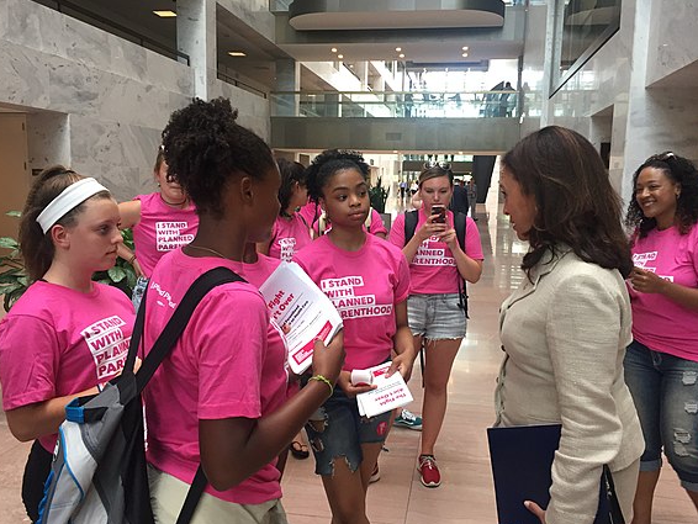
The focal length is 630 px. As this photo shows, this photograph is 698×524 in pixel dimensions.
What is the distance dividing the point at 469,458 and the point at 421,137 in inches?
799

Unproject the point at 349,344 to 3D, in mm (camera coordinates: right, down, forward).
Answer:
(3, 350, 2654)

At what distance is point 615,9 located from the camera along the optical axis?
8.85m

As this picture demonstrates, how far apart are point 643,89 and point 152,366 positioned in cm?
742

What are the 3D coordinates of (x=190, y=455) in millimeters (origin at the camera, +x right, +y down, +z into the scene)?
(-361, 441, 1429)

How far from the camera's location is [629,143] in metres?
7.38

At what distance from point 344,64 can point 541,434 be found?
37.0 m

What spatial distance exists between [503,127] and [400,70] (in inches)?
1748

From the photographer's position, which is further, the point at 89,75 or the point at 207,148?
the point at 89,75

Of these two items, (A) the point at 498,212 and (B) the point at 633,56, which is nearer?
(B) the point at 633,56

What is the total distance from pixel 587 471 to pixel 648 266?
176 cm

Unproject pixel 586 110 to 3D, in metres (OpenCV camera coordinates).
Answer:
(4.07, -2.60, 10.77)

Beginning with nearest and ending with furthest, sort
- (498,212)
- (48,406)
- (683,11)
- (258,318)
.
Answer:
(258,318) < (48,406) < (683,11) < (498,212)

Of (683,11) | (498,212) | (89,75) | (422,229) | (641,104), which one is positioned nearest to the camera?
(422,229)

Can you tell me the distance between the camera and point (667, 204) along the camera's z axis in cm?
290

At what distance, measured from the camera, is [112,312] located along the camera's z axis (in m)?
2.09

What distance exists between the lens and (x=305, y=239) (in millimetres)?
4865

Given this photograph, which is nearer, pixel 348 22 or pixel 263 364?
pixel 263 364

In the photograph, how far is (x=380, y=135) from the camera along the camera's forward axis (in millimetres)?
23454

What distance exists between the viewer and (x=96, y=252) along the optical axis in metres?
2.06

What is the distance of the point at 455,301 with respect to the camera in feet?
13.2

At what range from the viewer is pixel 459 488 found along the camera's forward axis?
373 centimetres

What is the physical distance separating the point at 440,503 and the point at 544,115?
15.3 meters
